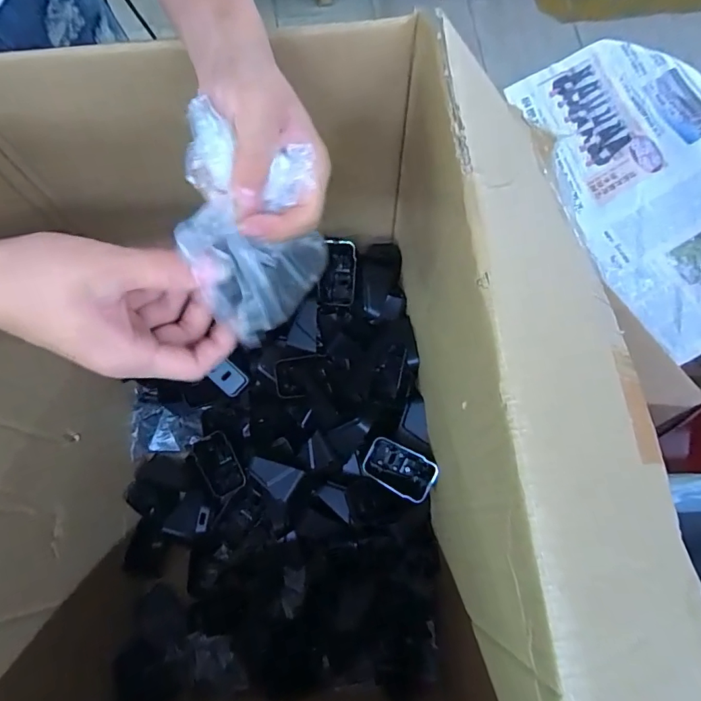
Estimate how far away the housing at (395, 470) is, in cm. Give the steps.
Edge pixels: (367, 452), (432, 487)
Real span ≈ 7.6 cm
Span in the image = √((432 − 367)² + (487 − 452)²) = 74 px
Focal length ≈ 470 px
Depth = focal length × real span ÷ span in the image = 470 × 7.6 ÷ 74 = 48.3 cm
